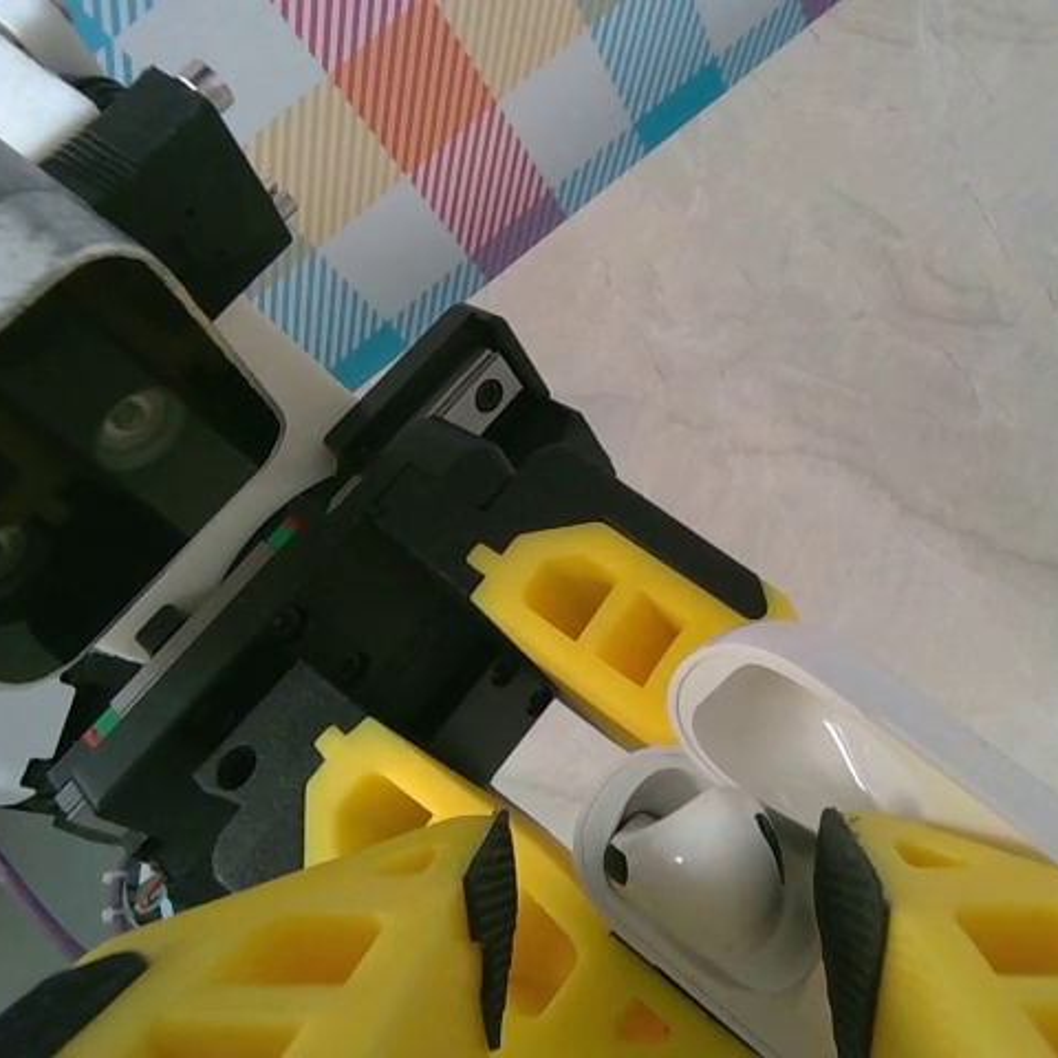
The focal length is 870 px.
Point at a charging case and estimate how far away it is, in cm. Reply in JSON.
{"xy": [785, 715], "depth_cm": 9.4}
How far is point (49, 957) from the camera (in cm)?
53.1
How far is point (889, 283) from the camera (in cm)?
52.0
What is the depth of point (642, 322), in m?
0.584
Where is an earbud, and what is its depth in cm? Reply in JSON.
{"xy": [702, 869], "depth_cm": 8.8}
